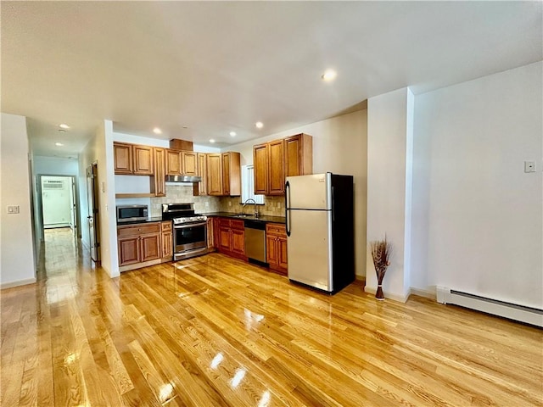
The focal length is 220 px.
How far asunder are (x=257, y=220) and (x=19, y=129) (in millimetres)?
4089

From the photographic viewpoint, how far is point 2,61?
2.06 m

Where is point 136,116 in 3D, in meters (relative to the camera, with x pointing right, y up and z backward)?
(-2.18, 1.40, -3.62)

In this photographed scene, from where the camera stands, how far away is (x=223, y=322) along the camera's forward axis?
2469 millimetres

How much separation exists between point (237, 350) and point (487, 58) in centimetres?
364

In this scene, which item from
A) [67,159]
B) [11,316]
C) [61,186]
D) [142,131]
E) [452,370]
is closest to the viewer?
[452,370]

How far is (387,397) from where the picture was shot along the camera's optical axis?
154cm

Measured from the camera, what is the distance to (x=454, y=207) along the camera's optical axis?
2781 millimetres

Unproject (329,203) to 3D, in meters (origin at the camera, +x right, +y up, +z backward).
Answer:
(0.80, -0.01, -3.08)

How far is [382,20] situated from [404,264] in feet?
8.51

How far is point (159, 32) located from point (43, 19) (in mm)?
766

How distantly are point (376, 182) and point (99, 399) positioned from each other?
342 cm

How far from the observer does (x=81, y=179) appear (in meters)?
6.99

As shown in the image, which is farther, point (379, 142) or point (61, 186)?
point (61, 186)

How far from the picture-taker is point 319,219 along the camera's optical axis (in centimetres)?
317

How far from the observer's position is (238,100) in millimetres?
3066

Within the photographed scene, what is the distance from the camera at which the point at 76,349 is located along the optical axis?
2061 millimetres

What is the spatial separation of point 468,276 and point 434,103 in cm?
218

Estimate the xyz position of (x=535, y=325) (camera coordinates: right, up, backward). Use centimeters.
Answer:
(268, -124, -228)

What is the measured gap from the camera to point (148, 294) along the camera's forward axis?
3.17 m

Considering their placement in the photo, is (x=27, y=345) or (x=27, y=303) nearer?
(x=27, y=345)

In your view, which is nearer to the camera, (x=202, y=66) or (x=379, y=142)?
(x=202, y=66)

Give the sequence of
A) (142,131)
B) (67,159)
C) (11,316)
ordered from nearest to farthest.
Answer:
(11,316)
(142,131)
(67,159)
